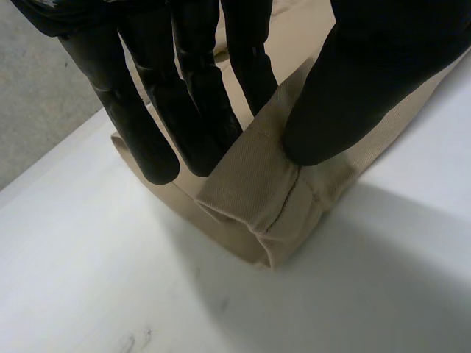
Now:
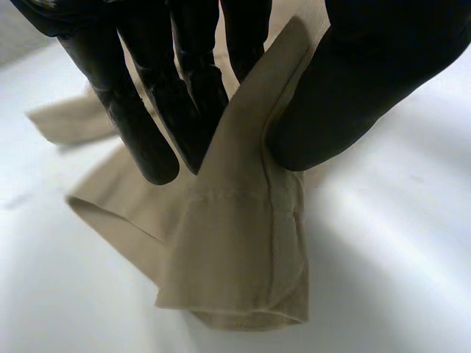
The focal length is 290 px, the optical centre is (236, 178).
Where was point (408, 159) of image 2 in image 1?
out of view
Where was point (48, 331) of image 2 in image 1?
out of view
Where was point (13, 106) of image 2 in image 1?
[58, 192]
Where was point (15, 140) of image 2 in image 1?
[77, 231]
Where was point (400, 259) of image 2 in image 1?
out of view
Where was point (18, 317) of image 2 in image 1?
out of view
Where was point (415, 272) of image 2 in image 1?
out of view
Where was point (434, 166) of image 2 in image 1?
out of view
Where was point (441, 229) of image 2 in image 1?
out of view
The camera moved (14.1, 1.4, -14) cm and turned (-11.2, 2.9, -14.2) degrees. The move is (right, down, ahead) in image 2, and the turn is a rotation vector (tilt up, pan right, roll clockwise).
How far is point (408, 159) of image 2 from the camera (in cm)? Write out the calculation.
In image 1: out of view, so can't triangulate
Estimated depth ≈ 20.4 cm
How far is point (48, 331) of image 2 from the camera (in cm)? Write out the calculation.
In image 1: out of view, so can't triangulate
Estimated depth ≈ 18.6 cm
